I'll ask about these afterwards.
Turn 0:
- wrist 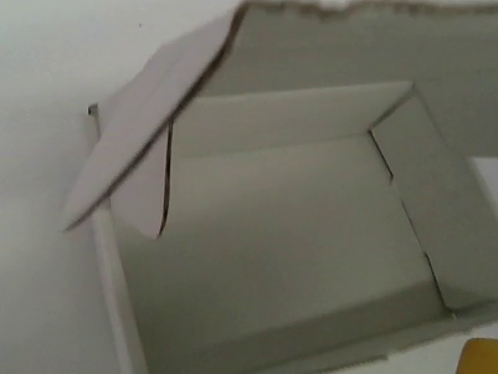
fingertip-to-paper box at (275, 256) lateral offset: 0.023 meters right
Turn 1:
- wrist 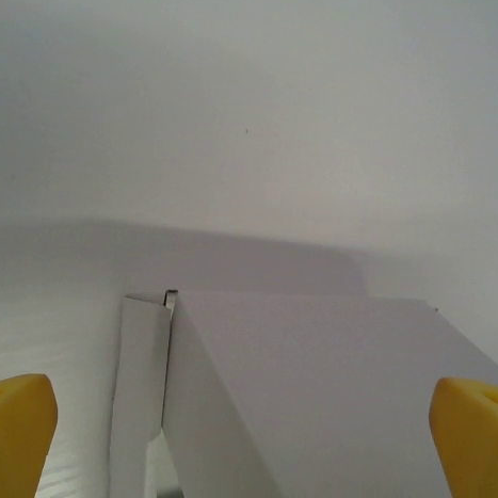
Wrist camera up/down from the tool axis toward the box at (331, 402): down
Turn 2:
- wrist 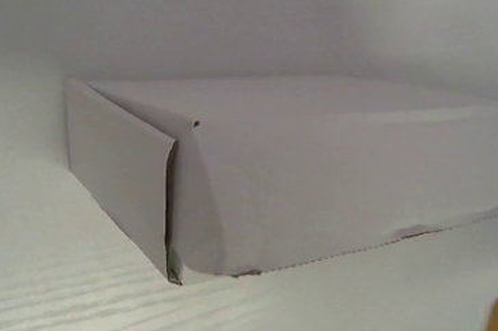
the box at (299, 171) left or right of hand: right
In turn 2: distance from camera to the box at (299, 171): 0.136 meters
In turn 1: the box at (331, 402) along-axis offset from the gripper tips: 0.029 meters
